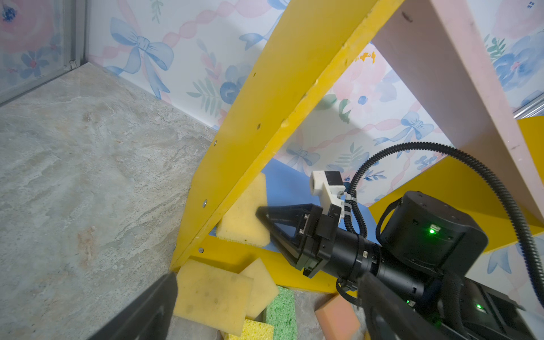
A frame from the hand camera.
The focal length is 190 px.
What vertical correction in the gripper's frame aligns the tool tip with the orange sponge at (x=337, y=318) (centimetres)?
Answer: Down 35.8 centimetres.
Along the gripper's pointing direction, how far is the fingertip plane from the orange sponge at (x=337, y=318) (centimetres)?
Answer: 17.7 centimetres.
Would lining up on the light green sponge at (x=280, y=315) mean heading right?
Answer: Yes.
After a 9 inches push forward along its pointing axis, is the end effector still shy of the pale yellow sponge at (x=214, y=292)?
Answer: No.
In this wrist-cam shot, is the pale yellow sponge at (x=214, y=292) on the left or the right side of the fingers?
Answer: Left.
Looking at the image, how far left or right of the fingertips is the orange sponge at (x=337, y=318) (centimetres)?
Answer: Right 15.5 centimetres.
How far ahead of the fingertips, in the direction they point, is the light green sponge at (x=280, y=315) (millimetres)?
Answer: 146 millimetres.
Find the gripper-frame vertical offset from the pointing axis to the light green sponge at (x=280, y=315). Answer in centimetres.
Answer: Down 29.1 centimetres.
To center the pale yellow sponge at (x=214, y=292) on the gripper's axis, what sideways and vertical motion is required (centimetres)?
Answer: Left 7.8 centimetres / down 19.0 centimetres.
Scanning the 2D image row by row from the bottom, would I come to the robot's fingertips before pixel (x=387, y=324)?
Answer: No.
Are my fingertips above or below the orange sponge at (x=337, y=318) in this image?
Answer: Above.
